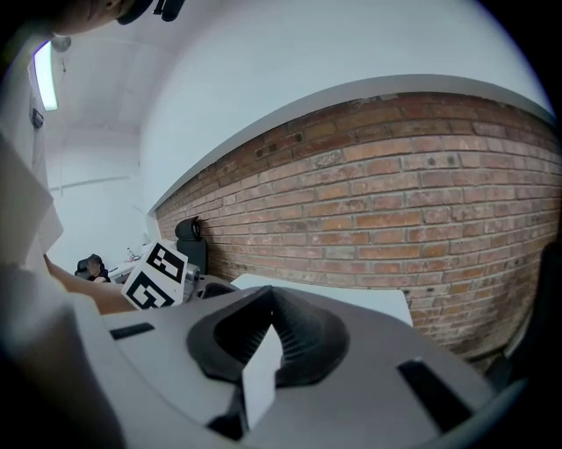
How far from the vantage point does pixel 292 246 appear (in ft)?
1.823

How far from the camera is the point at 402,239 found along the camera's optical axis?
1.126ft

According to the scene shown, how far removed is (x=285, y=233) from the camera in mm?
560

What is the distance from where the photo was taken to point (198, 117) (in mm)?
496

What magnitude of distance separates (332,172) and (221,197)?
0.595 meters

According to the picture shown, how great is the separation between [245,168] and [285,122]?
274mm

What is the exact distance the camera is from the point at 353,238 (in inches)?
16.84

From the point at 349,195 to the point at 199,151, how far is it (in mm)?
674

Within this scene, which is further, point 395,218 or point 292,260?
point 292,260

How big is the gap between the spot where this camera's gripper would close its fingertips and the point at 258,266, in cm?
61.2

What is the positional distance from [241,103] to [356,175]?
1.548ft

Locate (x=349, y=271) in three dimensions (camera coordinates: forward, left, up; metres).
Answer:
(0.452, -0.262, -0.182)

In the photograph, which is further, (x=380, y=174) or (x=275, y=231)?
(x=275, y=231)

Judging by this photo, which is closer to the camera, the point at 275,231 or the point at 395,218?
the point at 395,218

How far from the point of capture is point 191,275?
169 mm

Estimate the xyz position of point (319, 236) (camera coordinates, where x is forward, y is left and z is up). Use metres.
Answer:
(0.489, -0.147, -0.050)

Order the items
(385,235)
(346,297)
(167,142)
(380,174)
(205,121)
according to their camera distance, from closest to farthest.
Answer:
(380,174) < (385,235) < (346,297) < (205,121) < (167,142)

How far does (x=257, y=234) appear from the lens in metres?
0.639

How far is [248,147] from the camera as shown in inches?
21.91

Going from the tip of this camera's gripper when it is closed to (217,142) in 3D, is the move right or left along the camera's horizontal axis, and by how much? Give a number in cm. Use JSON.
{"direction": "left", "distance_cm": 25.0}

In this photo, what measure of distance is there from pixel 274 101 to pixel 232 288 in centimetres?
50.9

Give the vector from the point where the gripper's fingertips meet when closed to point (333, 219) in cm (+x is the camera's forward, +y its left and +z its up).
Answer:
(34.5, -19.4, 6.5)

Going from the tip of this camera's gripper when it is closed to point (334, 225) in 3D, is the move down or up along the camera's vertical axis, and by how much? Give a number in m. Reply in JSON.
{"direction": "up", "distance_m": 0.044}

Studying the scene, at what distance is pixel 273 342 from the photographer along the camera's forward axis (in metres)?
0.342

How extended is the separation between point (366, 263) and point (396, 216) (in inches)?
7.57

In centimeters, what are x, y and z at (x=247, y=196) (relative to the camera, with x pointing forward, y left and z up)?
(62.3, 15.9, 12.7)

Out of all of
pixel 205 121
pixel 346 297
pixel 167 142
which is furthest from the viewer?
pixel 167 142
